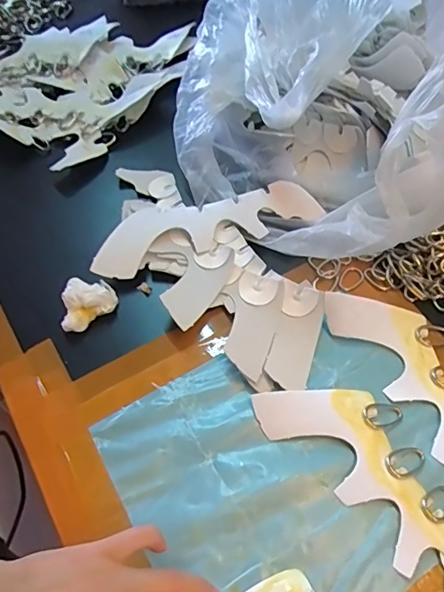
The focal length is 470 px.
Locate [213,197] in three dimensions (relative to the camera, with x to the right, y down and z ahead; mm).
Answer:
(-7, -97, 474)

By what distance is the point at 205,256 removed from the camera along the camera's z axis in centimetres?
43.9

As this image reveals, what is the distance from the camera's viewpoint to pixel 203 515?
324 mm

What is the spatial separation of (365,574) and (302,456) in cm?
8.6

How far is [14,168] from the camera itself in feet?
1.71

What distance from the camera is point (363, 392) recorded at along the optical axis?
36.9 cm

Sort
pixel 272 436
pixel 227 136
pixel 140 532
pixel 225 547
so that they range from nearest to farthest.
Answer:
1. pixel 140 532
2. pixel 225 547
3. pixel 272 436
4. pixel 227 136

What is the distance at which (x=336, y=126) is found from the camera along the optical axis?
1.574ft

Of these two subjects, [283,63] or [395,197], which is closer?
[395,197]

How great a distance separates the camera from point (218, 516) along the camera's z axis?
0.32 m

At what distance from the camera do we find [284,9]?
0.50 meters

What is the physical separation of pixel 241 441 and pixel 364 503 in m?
0.10

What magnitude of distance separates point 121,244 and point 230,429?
191 millimetres

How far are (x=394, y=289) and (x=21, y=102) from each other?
1.496 feet

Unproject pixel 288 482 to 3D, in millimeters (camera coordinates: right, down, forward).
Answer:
(48, 135, 334)

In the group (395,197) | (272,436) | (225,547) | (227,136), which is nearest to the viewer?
(225,547)

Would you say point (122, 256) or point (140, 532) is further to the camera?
point (122, 256)

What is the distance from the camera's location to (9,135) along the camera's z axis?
53.7 cm

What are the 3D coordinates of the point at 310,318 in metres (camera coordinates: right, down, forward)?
(0.076, 0.020, 0.398)

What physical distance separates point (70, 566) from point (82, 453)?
3.95 inches

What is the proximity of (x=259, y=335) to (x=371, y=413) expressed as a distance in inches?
4.29

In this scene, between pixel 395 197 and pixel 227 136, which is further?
pixel 227 136

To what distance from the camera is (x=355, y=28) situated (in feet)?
1.53
